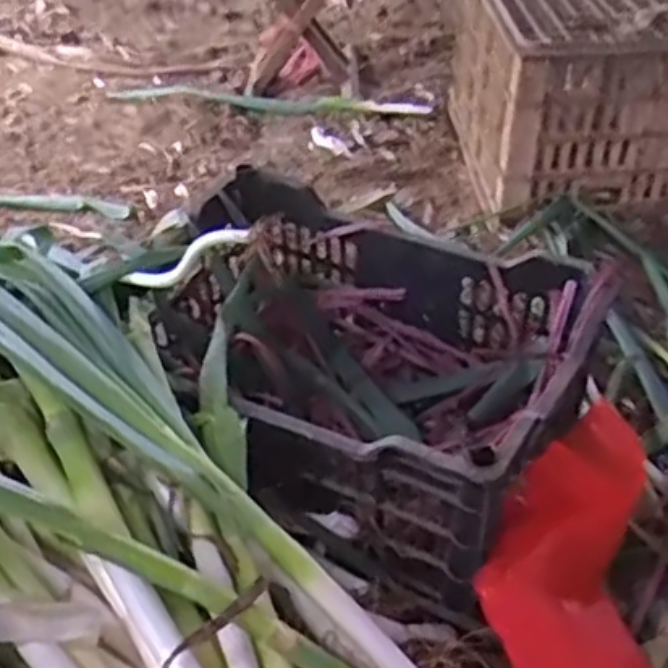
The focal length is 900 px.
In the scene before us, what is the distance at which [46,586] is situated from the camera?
0.637m

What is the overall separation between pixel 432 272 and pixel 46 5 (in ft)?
5.500

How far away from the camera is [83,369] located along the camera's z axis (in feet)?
2.443

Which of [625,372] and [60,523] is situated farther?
[625,372]

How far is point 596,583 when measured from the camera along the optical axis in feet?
2.691

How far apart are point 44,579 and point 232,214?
51.4cm

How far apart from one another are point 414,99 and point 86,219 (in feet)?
2.420

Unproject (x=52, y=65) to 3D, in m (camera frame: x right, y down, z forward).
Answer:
(-0.625, -0.594, 2.033)

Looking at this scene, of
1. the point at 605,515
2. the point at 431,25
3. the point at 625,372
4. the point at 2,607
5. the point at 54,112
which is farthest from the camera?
the point at 431,25

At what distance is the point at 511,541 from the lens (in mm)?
781

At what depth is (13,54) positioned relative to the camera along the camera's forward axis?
2.113m

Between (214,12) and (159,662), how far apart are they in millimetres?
2001

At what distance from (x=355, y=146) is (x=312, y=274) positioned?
2.167 ft

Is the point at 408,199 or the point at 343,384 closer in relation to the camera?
the point at 343,384

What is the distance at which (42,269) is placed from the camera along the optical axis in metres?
0.854

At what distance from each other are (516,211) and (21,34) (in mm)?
1352

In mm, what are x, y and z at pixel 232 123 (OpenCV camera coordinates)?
(-199, -410, 1786)

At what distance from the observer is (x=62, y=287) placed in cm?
84.7

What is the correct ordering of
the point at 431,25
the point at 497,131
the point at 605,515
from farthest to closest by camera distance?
the point at 431,25 > the point at 497,131 > the point at 605,515

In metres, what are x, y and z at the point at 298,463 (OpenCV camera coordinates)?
(-0.033, 0.119, 0.823)

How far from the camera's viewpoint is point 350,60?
6.645 feet

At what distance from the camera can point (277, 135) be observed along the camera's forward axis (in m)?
1.754

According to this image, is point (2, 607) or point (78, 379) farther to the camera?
point (78, 379)
